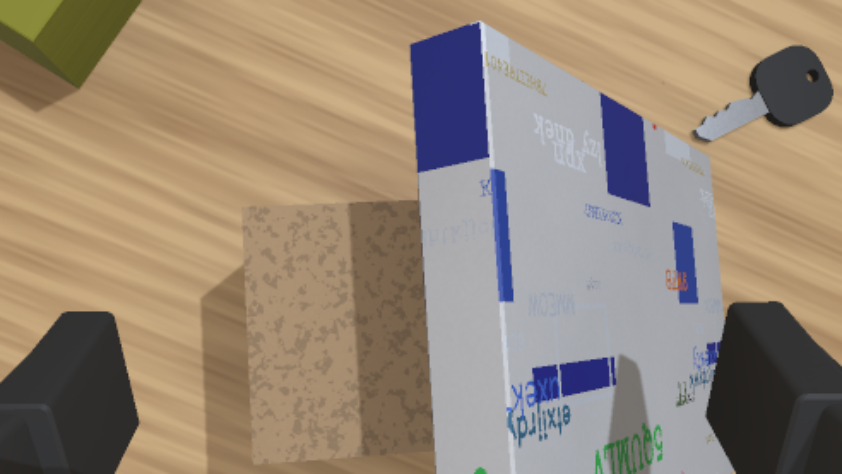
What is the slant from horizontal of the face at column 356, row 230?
0°
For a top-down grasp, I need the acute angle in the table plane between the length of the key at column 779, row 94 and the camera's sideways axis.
27°
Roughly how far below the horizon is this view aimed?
79°
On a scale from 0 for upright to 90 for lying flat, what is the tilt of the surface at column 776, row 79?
90°
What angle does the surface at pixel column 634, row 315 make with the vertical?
42°
